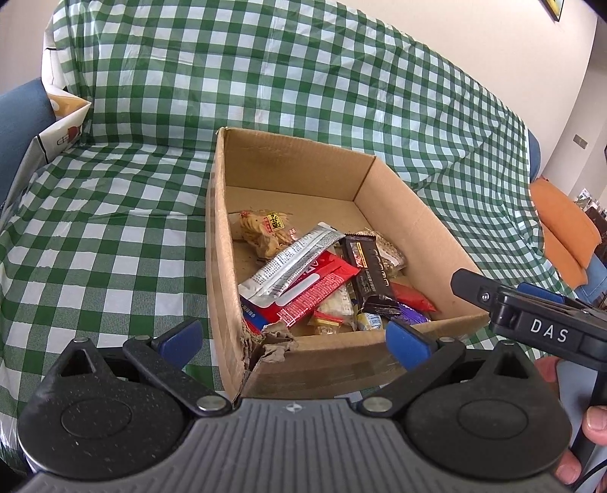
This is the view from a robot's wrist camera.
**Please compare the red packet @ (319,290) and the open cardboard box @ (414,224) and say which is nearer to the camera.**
the red packet

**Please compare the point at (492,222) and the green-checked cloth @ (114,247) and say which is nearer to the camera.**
the green-checked cloth @ (114,247)

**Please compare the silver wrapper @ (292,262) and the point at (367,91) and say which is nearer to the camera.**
the silver wrapper @ (292,262)

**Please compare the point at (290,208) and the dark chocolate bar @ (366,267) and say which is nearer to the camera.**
the dark chocolate bar @ (366,267)

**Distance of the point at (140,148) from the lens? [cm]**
52.0 centimeters

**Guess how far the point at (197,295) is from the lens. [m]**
0.322 meters

